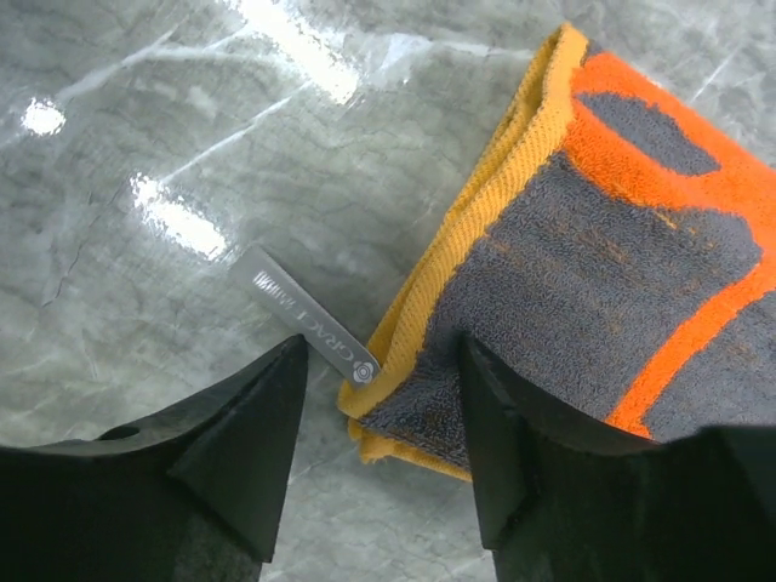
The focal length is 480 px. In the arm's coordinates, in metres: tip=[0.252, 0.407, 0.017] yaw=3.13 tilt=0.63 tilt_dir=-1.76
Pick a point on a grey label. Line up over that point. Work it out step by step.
Grey label: at (255, 269)
Where the gripper would land: (380, 347)
Gap right in the image ≈ -0.037 m
Gap up in the image ≈ 0.025 m
Image right, in the arm's axes = (cos(yaw), sin(yaw)) = (cos(3.13), sin(3.13)) = (-1.000, 0.012)
Image up, in the arm's axes = (-sin(yaw), cos(yaw)) = (-0.012, -1.000)
Move = gap right × image right + gap up × image up = -0.037 × (-1.000, 0.012) + 0.025 × (-0.012, -1.000) = (0.037, -0.025) m
Target = tip + move = (0.252, 0.407) + (0.037, -0.025) = (0.289, 0.382) m
Distance to move = √(0.037² + (-0.025)²) = 0.045 m
Already lined up (within 0.02 m)? 0.045 ≥ 0.02, so no
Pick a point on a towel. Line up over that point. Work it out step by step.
Towel: at (602, 249)
Where the gripper would land: (380, 347)
Gap right in the image ≈ 0.061 m
Gap up in the image ≈ 0.033 m
Image right, in the arm's axes = (cos(yaw), sin(yaw)) = (cos(3.13), sin(3.13)) = (-1.000, 0.012)
Image up, in the arm's axes = (-sin(yaw), cos(yaw)) = (-0.012, -1.000)
Move = gap right × image right + gap up × image up = 0.061 × (-1.000, 0.012) + 0.033 × (-0.012, -1.000) = (-0.061, -0.032) m
Target = tip + move = (0.252, 0.407) + (-0.061, -0.032) = (0.191, 0.375) m
Distance to move = √((-0.061)² + (-0.032)²) = 0.069 m
Already lined up (within 0.02 m)? 0.069 ≥ 0.02, so no
